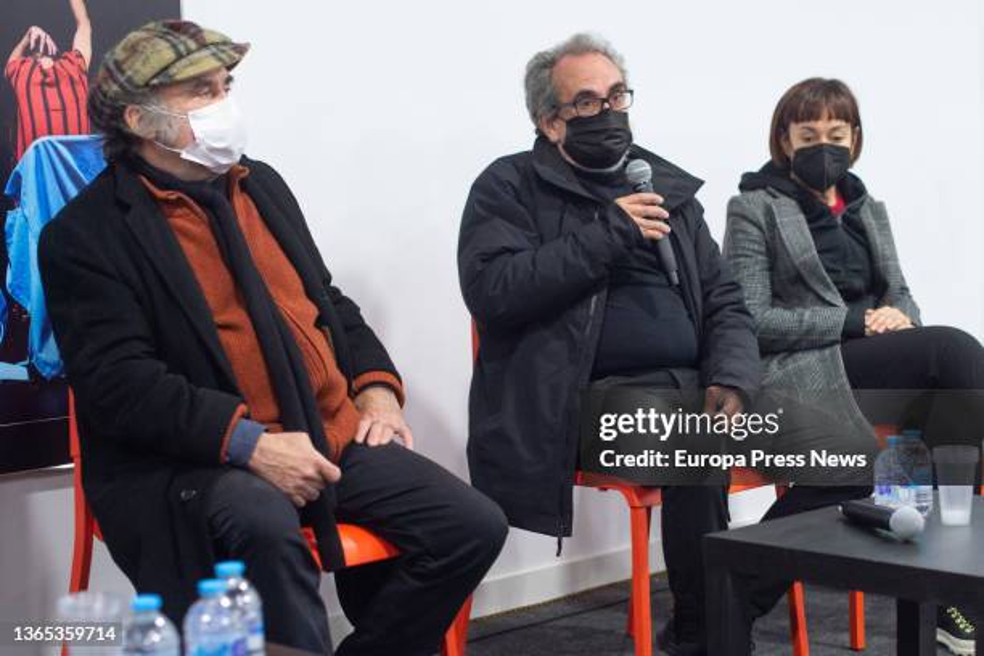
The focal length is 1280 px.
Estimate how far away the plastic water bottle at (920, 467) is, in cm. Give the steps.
Opposite edges: (914, 430), (924, 515)
Actual size ≈ 15.4 cm
Size in pixels = √((924 − 914)² + (515 − 430)²) = 86 px
Distance = focal length × actual size / size in pixels = 1280 × 15.4 / 86 = 229.2 cm
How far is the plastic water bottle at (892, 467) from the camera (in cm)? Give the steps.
Opposite edges: (893, 434), (895, 506)
Actual size ≈ 13.1 cm
Size in pixels = √((895 − 893)² + (506 − 434)²) = 72 px
Distance = focal length × actual size / size in pixels = 1280 × 13.1 / 72 = 232.9 cm
